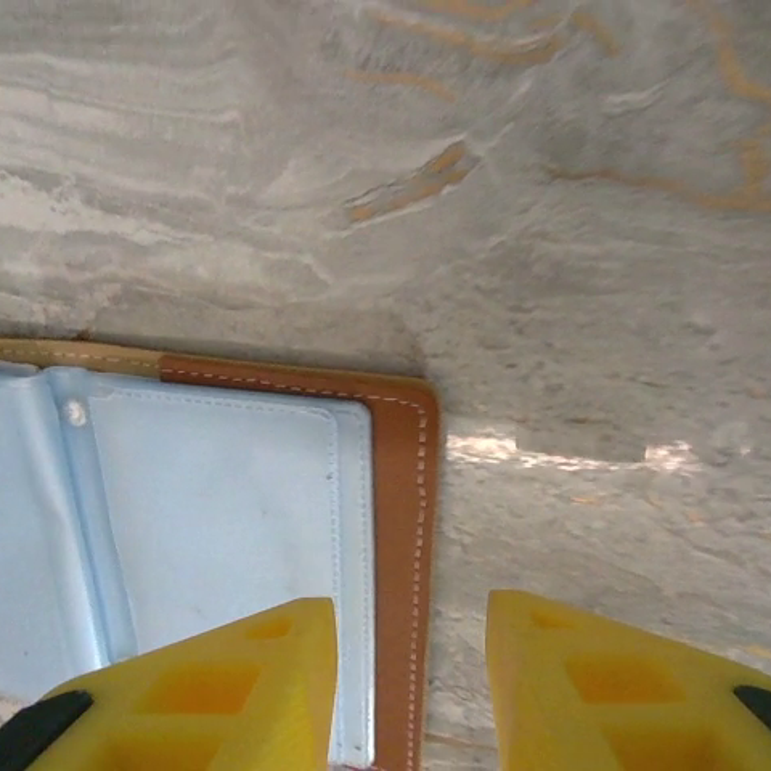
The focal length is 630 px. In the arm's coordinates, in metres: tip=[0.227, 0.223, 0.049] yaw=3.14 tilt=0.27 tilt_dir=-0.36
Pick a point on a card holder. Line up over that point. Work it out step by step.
Card holder: pixel (87, 521)
Going straight down, the gripper lands at: (456, 499)
Error right in the picture ≈ -0.080 m
Error up in the picture ≈ -0.008 m
Picture right, in the arm's axes = (cos(yaw), sin(yaw)) = (cos(3.14), sin(3.14)) = (-1.000, 0.002)
Picture up, in the arm's axes = (-sin(yaw), cos(yaw)) = (-0.002, -1.000)
Move = error right · picture right + error up · picture up = -0.080 · (-1.000, 0.002) + (-0.008) · (-0.002, -1.000) = (0.080, 0.008) m
New position = tip + move = (0.227, 0.223) + (0.080, 0.008) = (0.307, 0.231) m
Distance to move = √(0.080² + 0.008²) = 0.080 m
Lined up before moving (within 0.02 m)? 0.080 ≥ 0.02, so no
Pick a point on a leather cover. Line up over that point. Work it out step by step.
Leather cover: pixel (400, 402)
Going straight down, the gripper lands at: (456, 499)
Error right in the picture ≈ -0.009 m
Error up in the picture ≈ 0.023 m
Picture right, in the arm's axes = (cos(yaw), sin(yaw)) = (cos(3.14), sin(3.14)) = (-1.000, 0.002)
Picture up, in the arm's axes = (-sin(yaw), cos(yaw)) = (-0.002, -1.000)
Move = error right · picture right + error up · picture up = -0.009 · (-1.000, 0.002) + 0.023 · (-0.002, -1.000) = (0.009, -0.023) m
New position = tip + move = (0.227, 0.223) + (0.009, -0.023) = (0.236, 0.200) m
Distance to move = √(0.009² + (-0.023)²) = 0.025 m
Lined up before moving (within 0.02 m)? 0.025 ≥ 0.02, so no
